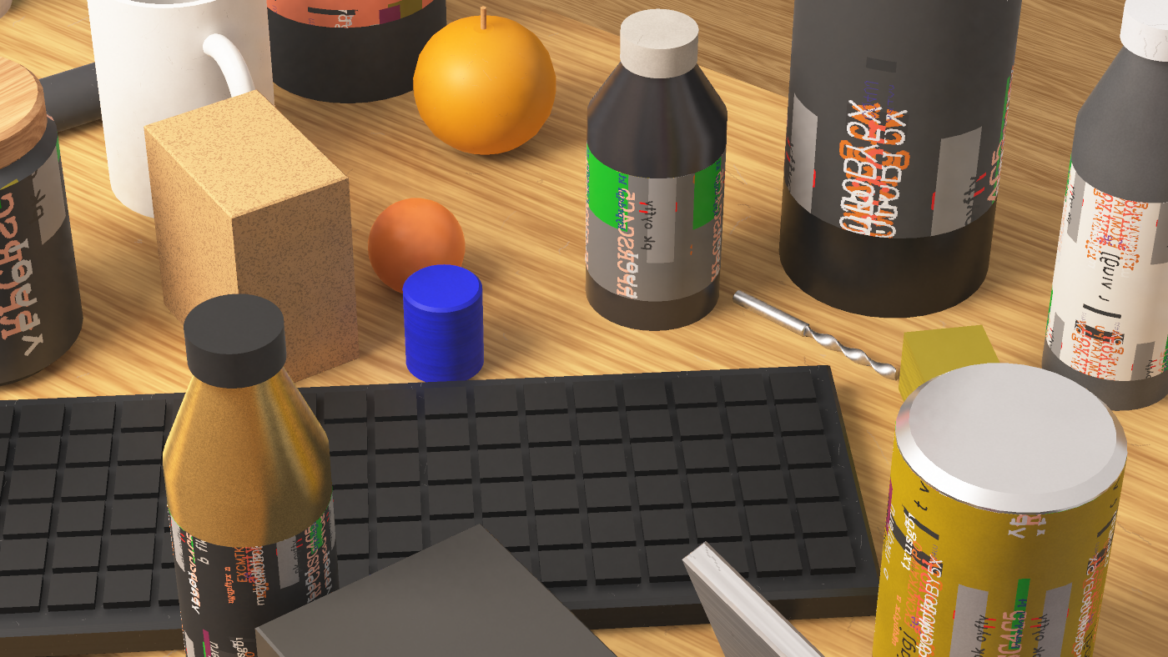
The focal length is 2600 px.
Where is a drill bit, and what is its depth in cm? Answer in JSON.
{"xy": [808, 332], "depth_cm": 104.6}
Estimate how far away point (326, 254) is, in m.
0.998
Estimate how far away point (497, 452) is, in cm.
96.6
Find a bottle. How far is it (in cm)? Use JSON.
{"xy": [245, 482], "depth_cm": 79.0}
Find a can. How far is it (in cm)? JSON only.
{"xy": [999, 516], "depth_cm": 80.9}
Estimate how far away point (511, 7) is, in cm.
125.7
